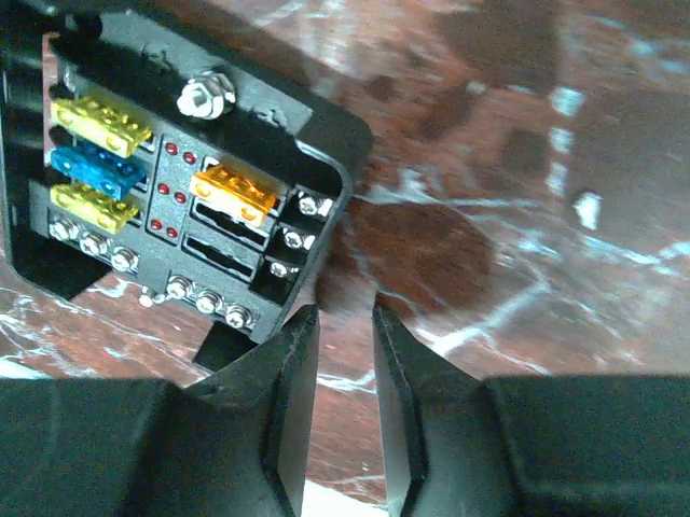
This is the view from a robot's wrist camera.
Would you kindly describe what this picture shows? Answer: A black fuse box with yellow, blue and orange fuses sits on a reddish-brown marbled surface, with two dark gripper fingers in the foreground.
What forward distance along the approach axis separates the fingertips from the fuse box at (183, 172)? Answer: 0.6cm.
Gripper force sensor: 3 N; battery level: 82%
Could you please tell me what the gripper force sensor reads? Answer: The gripper force sensor reads 3 N.
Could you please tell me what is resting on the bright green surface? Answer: The surface is reddish-brown, not green.
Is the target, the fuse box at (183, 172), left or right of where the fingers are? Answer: Left.
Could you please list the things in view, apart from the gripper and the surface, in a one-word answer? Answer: Fusebox
